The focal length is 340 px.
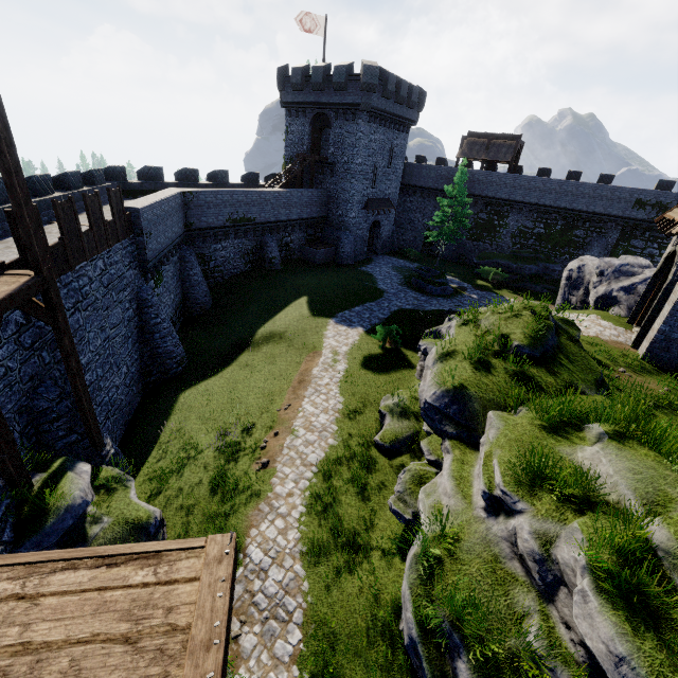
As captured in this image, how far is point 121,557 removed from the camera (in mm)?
3594

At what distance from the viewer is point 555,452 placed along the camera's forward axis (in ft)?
22.6

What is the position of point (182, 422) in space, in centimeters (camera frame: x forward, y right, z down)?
(1573, -725, 386)

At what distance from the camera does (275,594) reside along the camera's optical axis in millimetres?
8477

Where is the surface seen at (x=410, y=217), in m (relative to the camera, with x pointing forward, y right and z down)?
(45.66, 9.63, -16.34)

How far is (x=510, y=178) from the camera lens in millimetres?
37219

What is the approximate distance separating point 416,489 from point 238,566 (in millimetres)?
5231

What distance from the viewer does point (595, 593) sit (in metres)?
4.54

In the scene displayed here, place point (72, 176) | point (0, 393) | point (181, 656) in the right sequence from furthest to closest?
1. point (72, 176)
2. point (0, 393)
3. point (181, 656)

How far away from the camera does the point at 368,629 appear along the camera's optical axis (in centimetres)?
780

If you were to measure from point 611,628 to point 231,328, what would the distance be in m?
22.7

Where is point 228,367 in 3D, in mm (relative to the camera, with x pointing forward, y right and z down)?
(20234, -6608, 1676)

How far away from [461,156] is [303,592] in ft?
144

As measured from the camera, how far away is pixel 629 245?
33.6 metres

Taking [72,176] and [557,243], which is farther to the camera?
[557,243]

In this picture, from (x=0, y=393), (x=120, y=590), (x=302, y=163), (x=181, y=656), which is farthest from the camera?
(x=302, y=163)

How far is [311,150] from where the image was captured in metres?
35.4

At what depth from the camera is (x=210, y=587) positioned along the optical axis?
11.2 feet

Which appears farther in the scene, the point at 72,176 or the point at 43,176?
the point at 72,176

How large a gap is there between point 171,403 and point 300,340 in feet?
26.0

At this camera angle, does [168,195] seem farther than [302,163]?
No

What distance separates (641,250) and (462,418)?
123 ft

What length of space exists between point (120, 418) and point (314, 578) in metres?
11.8
